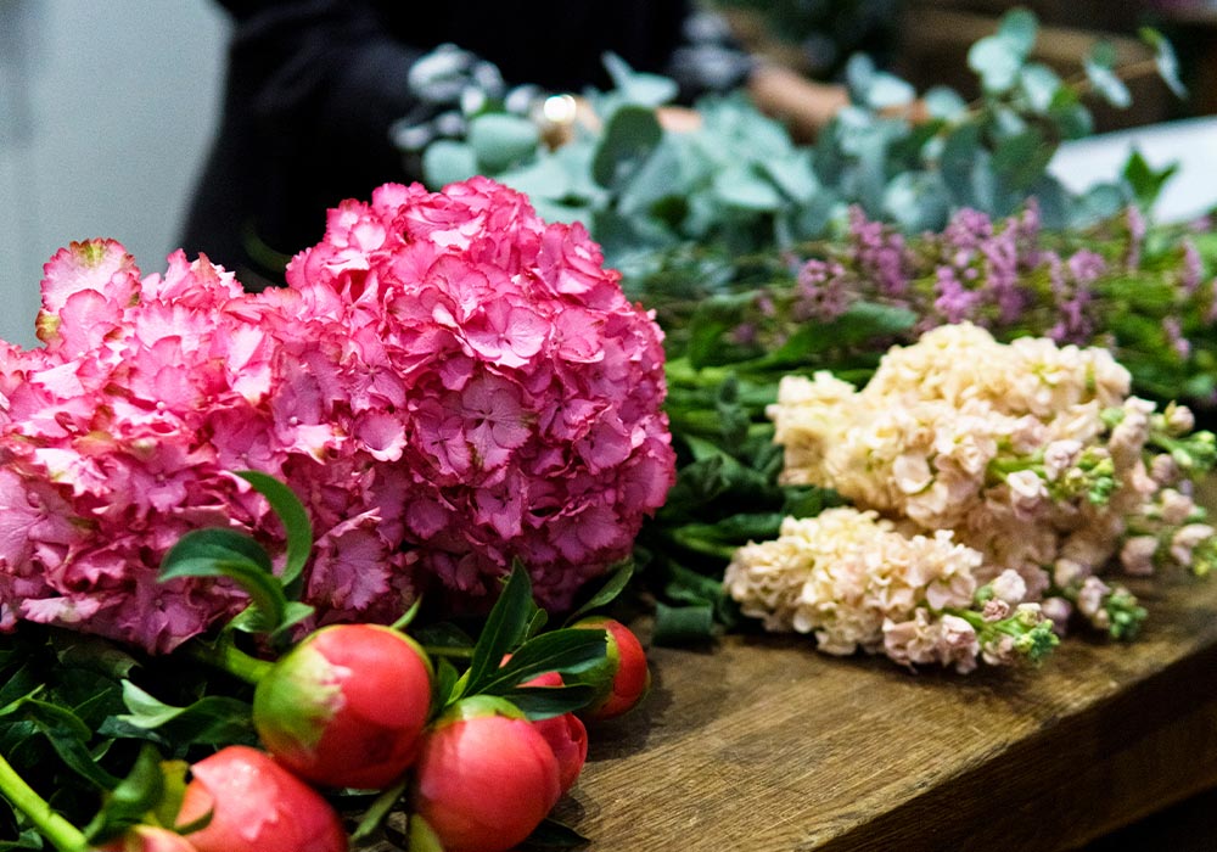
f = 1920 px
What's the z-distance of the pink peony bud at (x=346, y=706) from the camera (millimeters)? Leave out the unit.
541

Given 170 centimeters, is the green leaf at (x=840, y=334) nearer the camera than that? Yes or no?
yes

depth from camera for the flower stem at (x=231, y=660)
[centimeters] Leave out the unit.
57.7

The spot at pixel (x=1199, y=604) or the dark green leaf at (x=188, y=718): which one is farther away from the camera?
spot at pixel (x=1199, y=604)

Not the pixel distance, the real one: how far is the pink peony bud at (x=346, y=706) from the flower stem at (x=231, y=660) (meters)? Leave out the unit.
0.055

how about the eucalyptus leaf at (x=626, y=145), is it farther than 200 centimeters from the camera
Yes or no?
no

